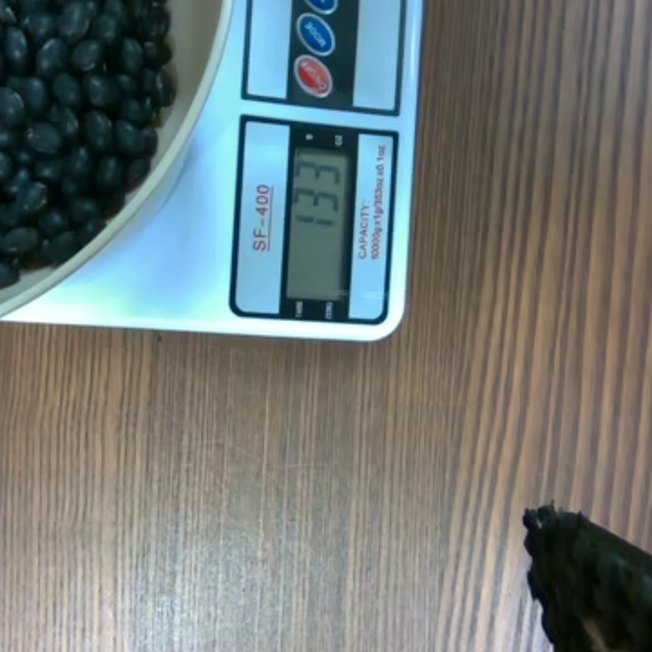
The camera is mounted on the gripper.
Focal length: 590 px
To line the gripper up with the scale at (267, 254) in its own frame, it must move 0.6 cm up.
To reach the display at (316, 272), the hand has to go right.
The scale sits 20.0 cm from the camera.
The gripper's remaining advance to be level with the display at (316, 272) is 12.0 cm.
